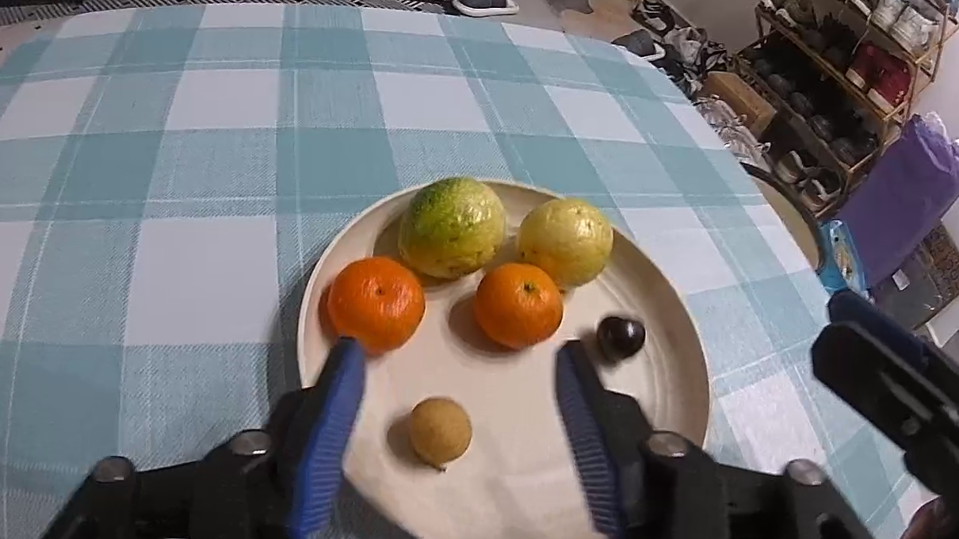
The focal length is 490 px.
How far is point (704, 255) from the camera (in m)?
0.354
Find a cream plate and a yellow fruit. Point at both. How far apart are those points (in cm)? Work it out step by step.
Cream plate: at (510, 504), depth: about 19.3 cm
Yellow fruit: at (567, 236), depth: about 25.1 cm
Offset across the image: about 12.5 cm
Depth offset = 25.1 - 19.3 = 5.8 cm
Distance = sqrt(offset across the image^2 + depth offset^2) = sqrt(12.5^2 + 5.8^2) = 13.8 cm
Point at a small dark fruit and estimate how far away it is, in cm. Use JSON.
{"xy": [620, 336], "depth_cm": 24.8}
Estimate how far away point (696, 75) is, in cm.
177.5
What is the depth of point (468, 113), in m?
0.394
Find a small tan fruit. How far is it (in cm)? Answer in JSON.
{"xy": [439, 429], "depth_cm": 18.7}
